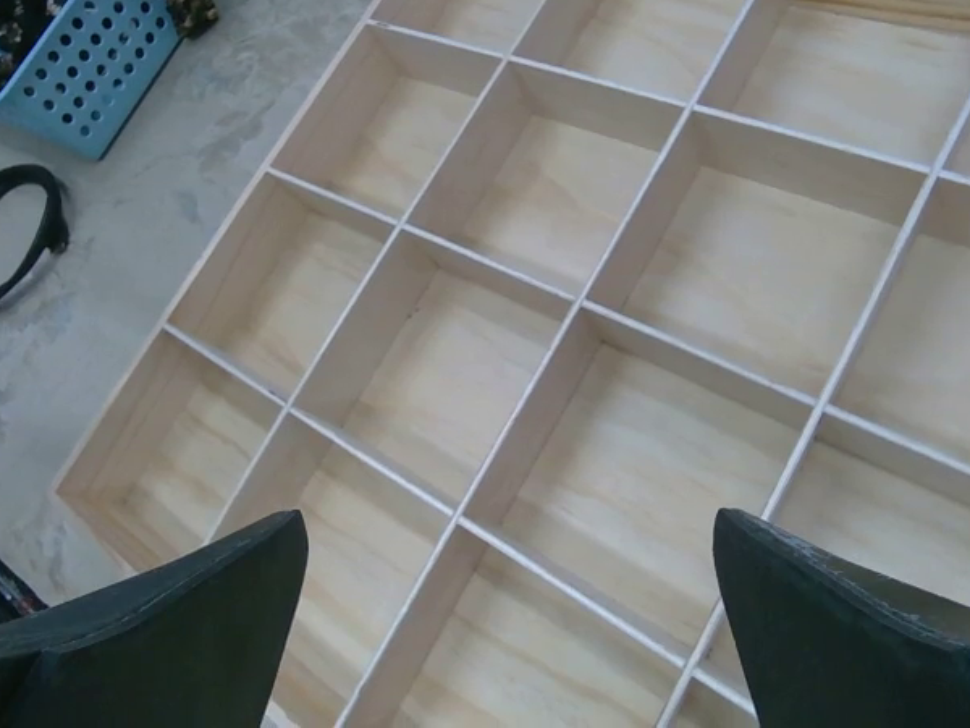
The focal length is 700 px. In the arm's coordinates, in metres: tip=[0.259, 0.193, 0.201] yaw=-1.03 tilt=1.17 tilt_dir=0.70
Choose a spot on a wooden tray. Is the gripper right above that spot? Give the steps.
Wooden tray: at (705, 235)
Where the gripper would land: (654, 587)
Offset right in the image ~ 0.041 m
Offset up in the image ~ 0.168 m
Image right, in the arm's axes = (cos(yaw), sin(yaw)) = (cos(-1.03), sin(-1.03)) = (0.515, -0.857)
Image up, in the arm's axes = (-sin(yaw), cos(yaw)) = (0.857, 0.515)
Move = offset right * image right + offset up * image up = 0.041 * (0.515, -0.857) + 0.168 * (0.857, 0.515) = (0.165, 0.051) m
Goal = tip + move = (0.259, 0.193) + (0.165, 0.051) = (0.424, 0.244) m
Length of the move = sqrt(0.165**2 + 0.051**2) = 0.173 m
Lined up (within 0.02 m)? 0.173 >= 0.02, so no
